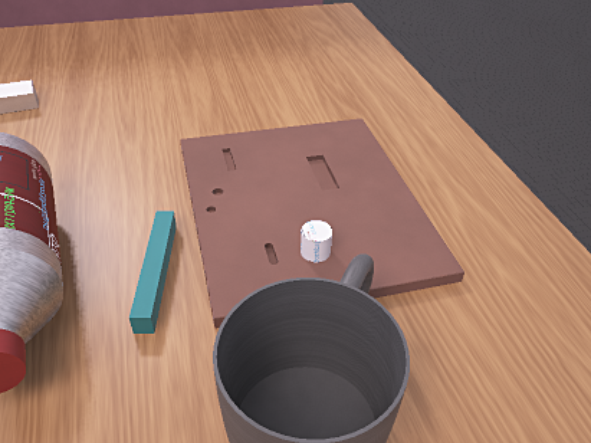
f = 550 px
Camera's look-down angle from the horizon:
41°
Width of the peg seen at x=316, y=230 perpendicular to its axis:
1.8cm
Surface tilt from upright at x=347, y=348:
4°
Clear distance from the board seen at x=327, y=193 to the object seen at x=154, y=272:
1.2cm
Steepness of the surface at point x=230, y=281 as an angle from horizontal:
0°
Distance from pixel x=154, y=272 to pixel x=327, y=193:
13.0cm
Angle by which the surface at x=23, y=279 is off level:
58°
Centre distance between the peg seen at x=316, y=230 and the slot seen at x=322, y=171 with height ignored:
8.2cm
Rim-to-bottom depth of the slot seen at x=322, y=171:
0.4cm
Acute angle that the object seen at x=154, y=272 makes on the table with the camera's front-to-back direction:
3°
